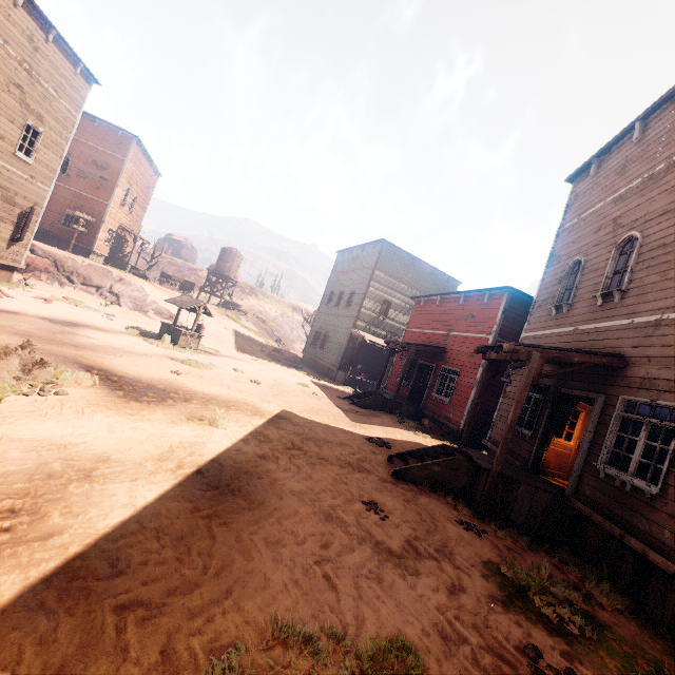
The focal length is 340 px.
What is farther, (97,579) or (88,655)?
(97,579)

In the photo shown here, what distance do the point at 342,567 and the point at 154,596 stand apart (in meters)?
1.99

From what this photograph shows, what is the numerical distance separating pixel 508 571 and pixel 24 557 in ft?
19.4

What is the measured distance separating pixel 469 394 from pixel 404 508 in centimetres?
898

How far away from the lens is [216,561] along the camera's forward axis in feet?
10.9

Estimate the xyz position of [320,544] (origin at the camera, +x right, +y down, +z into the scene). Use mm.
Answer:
(-214, 2550, 4152)

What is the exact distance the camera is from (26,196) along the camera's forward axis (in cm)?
1588

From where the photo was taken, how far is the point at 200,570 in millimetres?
3172

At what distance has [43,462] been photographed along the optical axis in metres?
3.94

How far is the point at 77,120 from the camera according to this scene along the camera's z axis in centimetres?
1708

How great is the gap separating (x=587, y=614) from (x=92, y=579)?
6026mm

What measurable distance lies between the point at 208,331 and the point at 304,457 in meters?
19.1

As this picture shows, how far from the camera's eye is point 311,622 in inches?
119

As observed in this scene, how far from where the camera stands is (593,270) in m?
9.30

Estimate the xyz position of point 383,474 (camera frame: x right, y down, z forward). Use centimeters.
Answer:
(104, 308, 762)

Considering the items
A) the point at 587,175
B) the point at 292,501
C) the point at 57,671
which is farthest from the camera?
the point at 587,175

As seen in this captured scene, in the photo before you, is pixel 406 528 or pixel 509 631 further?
pixel 406 528

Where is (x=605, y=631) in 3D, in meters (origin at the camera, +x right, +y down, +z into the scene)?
(3.45, 3.78, 4.34)

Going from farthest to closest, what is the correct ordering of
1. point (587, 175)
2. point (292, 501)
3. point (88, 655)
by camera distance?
1. point (587, 175)
2. point (292, 501)
3. point (88, 655)

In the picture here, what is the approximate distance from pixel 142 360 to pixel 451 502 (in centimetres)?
933

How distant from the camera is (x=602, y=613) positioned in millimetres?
4797

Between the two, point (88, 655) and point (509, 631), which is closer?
point (88, 655)

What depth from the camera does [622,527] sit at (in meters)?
5.85
